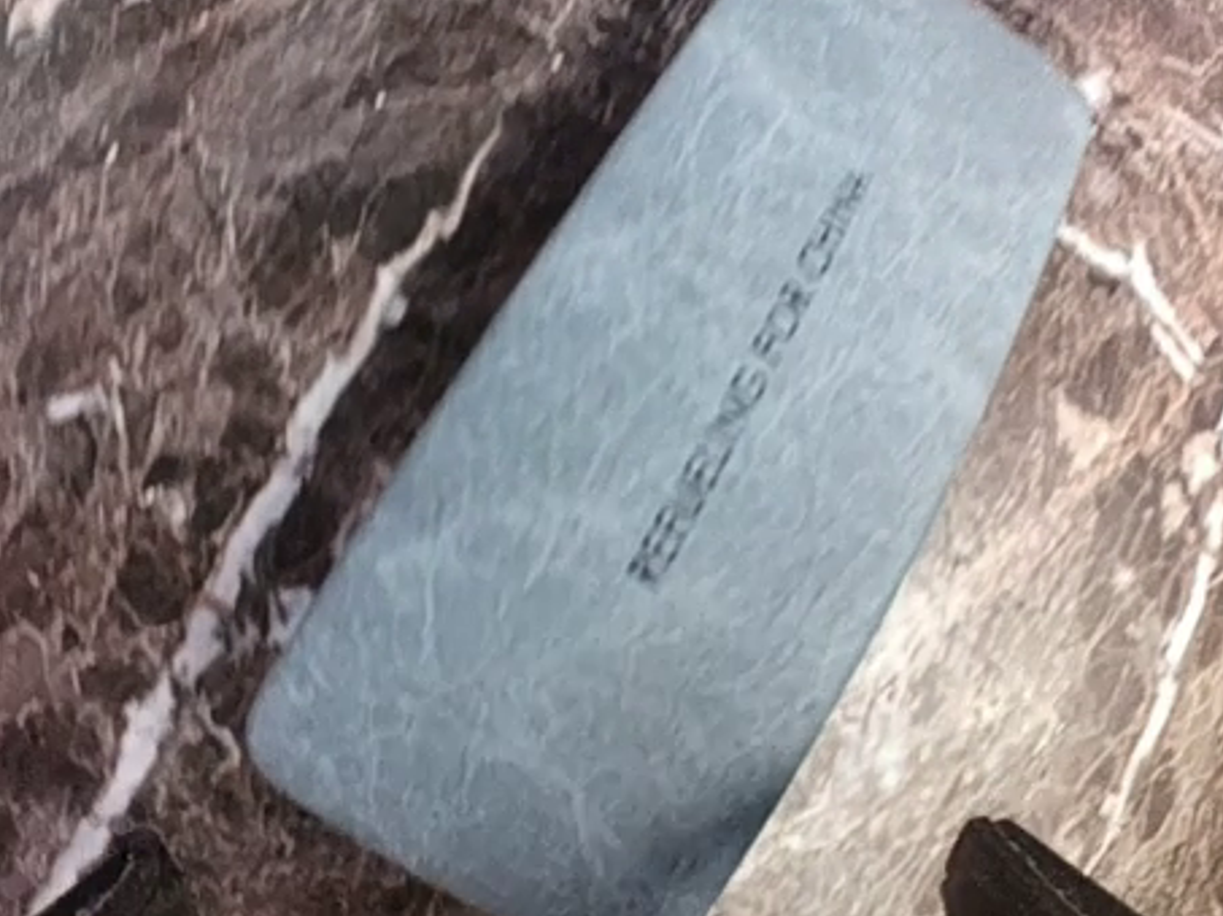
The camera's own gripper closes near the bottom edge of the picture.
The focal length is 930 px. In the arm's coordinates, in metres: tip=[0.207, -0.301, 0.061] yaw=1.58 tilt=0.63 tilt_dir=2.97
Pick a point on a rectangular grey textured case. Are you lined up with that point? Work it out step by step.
Rectangular grey textured case: pixel (557, 684)
Going straight down, the gripper lands at: (561, 859)
Gap right in the picture: about -0.001 m
Gap up in the picture: about 0.023 m
Picture right, in the arm's axes = (cos(yaw), sin(yaw)) = (cos(1.58), sin(1.58)) = (-0.009, 1.000)
Picture up, in the arm's axes = (-sin(yaw), cos(yaw)) = (-1.000, -0.009)
Move = gap right * picture right + gap up * picture up = -0.001 * (-0.009, 1.000) + 0.023 * (-1.000, -0.009) = (-0.023, -0.001) m
Target = tip + move = (0.207, -0.301) + (-0.023, -0.001) = (0.184, -0.302) m
Length of the move = sqrt((-0.023)^2 + (-0.001)^2) = 0.023 m
Lined up (within 0.02 m)? 0.023 >= 0.02, so no
